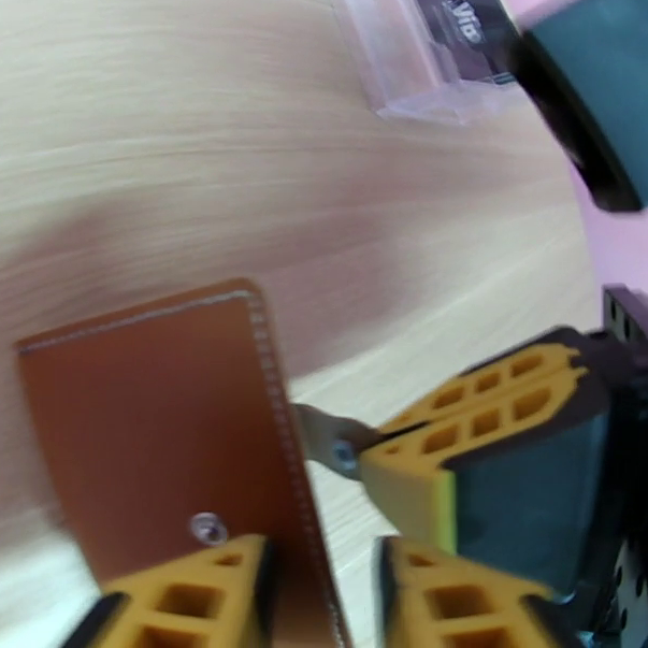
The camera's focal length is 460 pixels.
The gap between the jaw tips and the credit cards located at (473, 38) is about 26.4 centimeters.
